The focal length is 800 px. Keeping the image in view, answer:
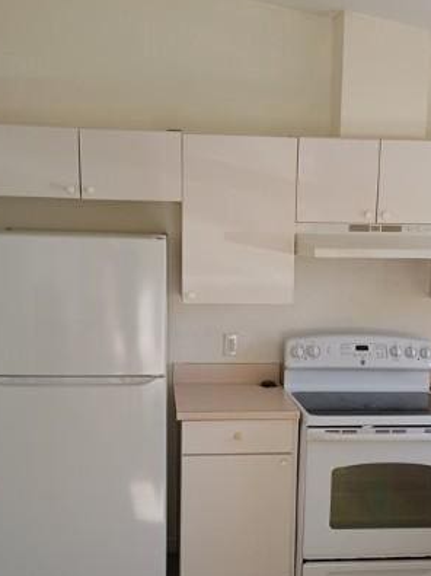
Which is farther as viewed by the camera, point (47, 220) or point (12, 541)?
point (47, 220)

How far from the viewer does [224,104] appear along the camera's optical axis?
12.3ft

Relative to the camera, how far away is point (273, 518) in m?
3.41

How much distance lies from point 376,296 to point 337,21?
1.26 metres

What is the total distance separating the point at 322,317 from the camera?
12.6ft

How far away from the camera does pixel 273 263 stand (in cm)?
346

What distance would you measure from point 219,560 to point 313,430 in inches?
28.3

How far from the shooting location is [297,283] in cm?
382

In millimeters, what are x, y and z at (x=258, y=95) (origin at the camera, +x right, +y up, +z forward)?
(199, 870, 3747)

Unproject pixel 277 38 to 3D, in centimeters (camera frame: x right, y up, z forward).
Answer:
(28, 112, 373)

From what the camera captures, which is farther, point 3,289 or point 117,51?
point 117,51

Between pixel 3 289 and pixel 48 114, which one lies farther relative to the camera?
pixel 48 114

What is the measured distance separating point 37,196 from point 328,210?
3.96ft

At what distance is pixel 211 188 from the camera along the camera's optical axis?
3.41 m

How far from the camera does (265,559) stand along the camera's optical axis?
3422 mm

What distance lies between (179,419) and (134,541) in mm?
525

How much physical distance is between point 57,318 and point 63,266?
199 millimetres

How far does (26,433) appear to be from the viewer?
3.11m

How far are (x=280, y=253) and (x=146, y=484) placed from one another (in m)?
1.12

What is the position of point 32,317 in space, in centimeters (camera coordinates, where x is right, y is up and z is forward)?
(-69, -11, 307)

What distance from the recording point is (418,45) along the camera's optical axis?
11.8ft
